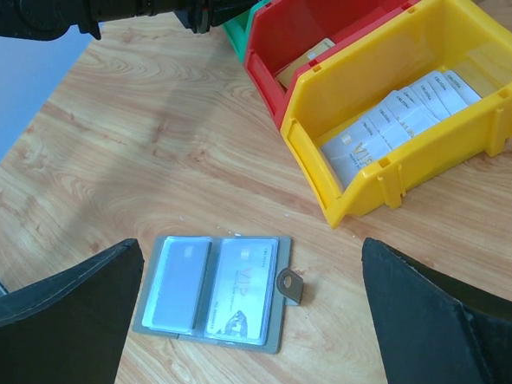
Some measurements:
[request] If you want to line up with the yellow bin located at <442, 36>, is it a left or a right move?
[reply] Right.
[request] Fingertips to the pale credit card located at <237, 318>: how far (cm)?
[reply] Approx. 19.8 cm.
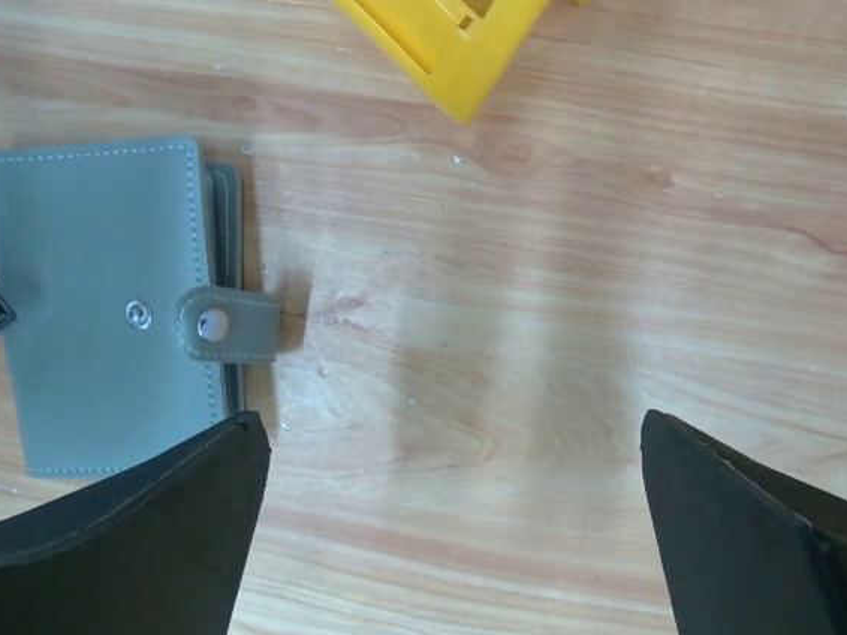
[request] If you want to line up with the card holder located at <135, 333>, is it a left or a right move?
[reply] Left.
[request] Fingertips to the yellow bin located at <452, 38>: how far (cm)?
[reply] Approx. 9.7 cm.
